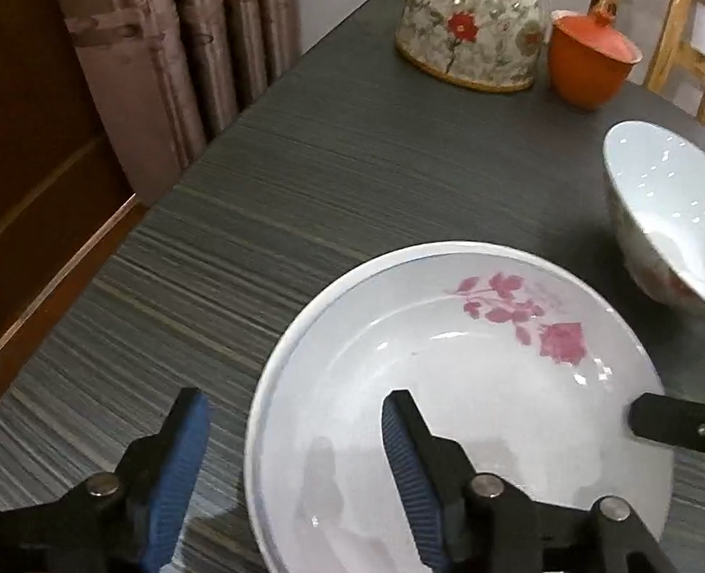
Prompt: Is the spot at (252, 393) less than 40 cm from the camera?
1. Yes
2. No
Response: 1

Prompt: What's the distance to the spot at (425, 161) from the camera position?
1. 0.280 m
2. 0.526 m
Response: 1

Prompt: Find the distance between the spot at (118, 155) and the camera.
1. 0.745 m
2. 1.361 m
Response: 1

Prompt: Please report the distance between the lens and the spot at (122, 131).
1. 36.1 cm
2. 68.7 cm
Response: 2

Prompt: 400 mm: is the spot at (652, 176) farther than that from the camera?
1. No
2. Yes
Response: 1

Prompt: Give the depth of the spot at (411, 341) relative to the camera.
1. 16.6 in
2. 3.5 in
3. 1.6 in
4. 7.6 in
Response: 4

